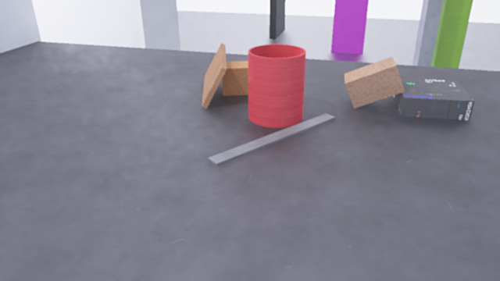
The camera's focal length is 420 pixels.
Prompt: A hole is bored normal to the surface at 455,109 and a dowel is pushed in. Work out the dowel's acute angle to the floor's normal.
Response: 90°

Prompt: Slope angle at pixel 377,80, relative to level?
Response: 90°

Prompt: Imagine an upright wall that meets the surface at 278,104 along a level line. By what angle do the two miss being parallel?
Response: 0°

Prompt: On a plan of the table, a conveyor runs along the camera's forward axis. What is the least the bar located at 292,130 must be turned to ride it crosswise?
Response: 40°

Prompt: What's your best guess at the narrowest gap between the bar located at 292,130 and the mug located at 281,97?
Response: 0.006 m

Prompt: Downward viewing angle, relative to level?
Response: 26°

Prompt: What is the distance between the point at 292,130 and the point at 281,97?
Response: 0.052 m

